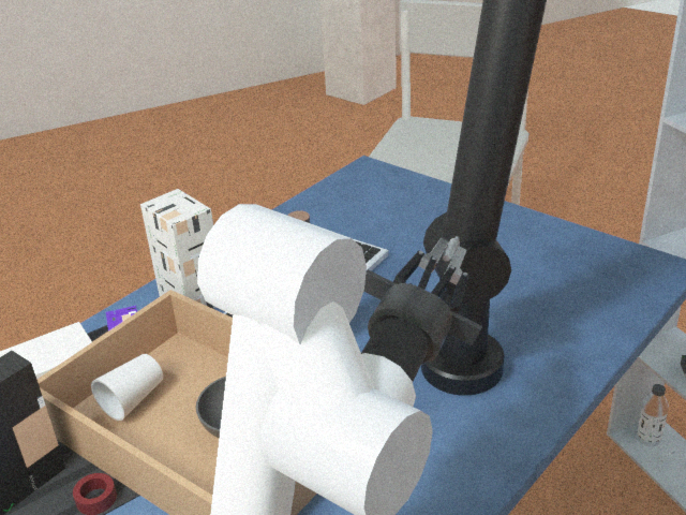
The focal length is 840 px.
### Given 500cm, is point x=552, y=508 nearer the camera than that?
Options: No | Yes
Yes

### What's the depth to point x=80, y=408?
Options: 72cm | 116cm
116cm

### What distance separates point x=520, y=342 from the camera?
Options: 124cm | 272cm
124cm

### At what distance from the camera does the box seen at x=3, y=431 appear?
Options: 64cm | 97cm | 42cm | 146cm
97cm

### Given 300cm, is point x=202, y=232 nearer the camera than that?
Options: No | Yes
Yes

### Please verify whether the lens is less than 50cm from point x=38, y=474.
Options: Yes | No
No

